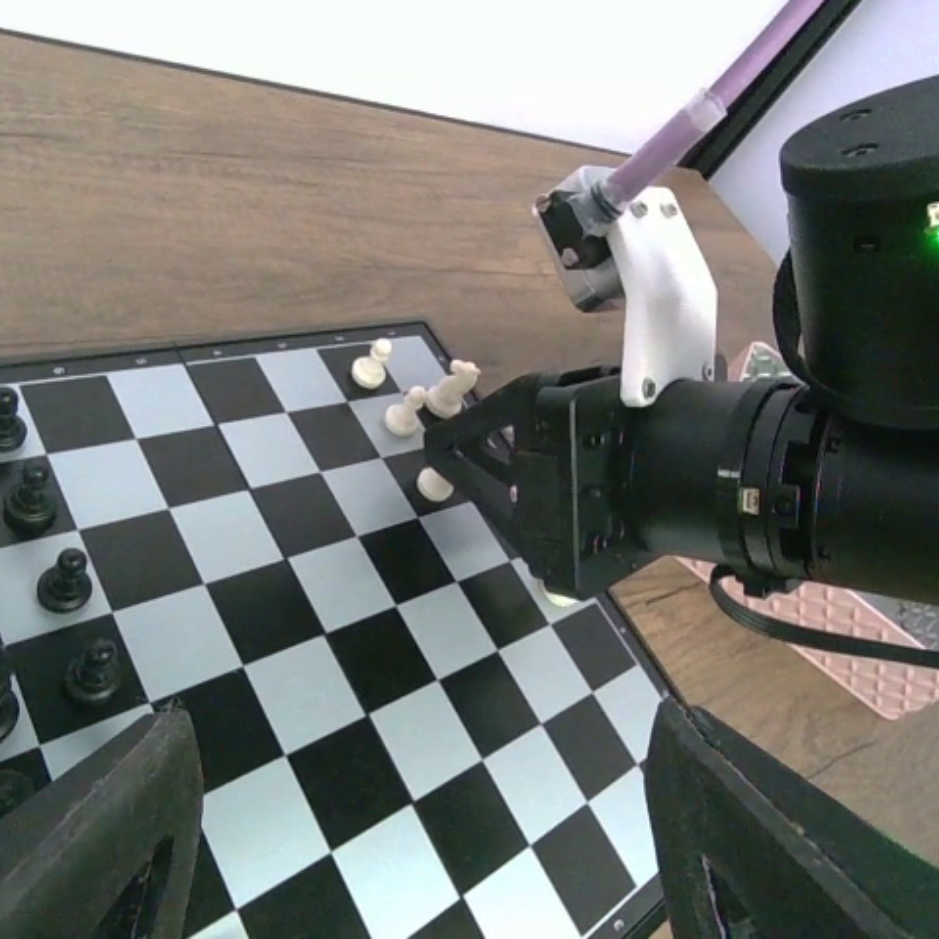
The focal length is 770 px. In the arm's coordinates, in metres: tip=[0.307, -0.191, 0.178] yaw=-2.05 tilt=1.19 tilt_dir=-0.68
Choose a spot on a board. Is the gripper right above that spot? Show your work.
Board: at (423, 732)
Spot straight below the gripper: below the image
Error right in the image: about 0.073 m
Error up in the image: about 0.070 m
Image right, in the arm's axes = (cos(yaw), sin(yaw)) = (cos(-2.05), sin(-2.05)) = (-0.461, -0.887)
Image up, in the arm's axes = (-sin(yaw), cos(yaw)) = (0.887, -0.461)
Move = error right * image right + error up * image up = 0.073 * (-0.461, -0.887) + 0.070 * (0.887, -0.461) = (0.028, -0.097) m
New position = tip + move = (0.307, -0.191) + (0.028, -0.097) = (0.335, -0.288) m
Length of the move = sqrt(0.028^2 + (-0.097)^2) = 0.101 m
Lined up (within 0.02 m)? 0.101 >= 0.02, so no
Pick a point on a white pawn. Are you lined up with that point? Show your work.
White pawn: at (370, 366)
Spot straight below the gripper: below the image
Error right in the image: about 0.042 m
Error up in the image: about 0.230 m
Image right, in the arm's axes = (cos(yaw), sin(yaw)) = (cos(-2.05), sin(-2.05)) = (-0.461, -0.887)
Image up, in the arm's axes = (-sin(yaw), cos(yaw)) = (0.887, -0.461)
Move = error right * image right + error up * image up = 0.042 * (-0.461, -0.887) + 0.230 * (0.887, -0.461) = (0.185, -0.143) m
New position = tip + move = (0.307, -0.191) + (0.185, -0.143) = (0.492, -0.334) m
Length of the move = sqrt(0.185^2 + (-0.143)^2) = 0.234 m
Lined up (within 0.02 m)? 0.234 >= 0.02, so no
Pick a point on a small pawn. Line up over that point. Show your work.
Small pawn: at (63, 591)
Spot straight below the gripper: below the image
Error right in the image: about -0.051 m
Error up in the image: about 0.088 m
Image right, in the arm's axes = (cos(yaw), sin(yaw)) = (cos(-2.05), sin(-2.05)) = (-0.461, -0.887)
Image up, in the arm's axes = (-sin(yaw), cos(yaw)) = (0.887, -0.461)
Move = error right * image right + error up * image up = -0.051 * (-0.461, -0.887) + 0.088 * (0.887, -0.461) = (0.102, 0.005) m
New position = tip + move = (0.307, -0.191) + (0.102, 0.005) = (0.409, -0.186) m
Length of the move = sqrt(0.102^2 + 0.005^2) = 0.102 m
Lined up before moving (within 0.02 m)? 0.102 >= 0.02, so no
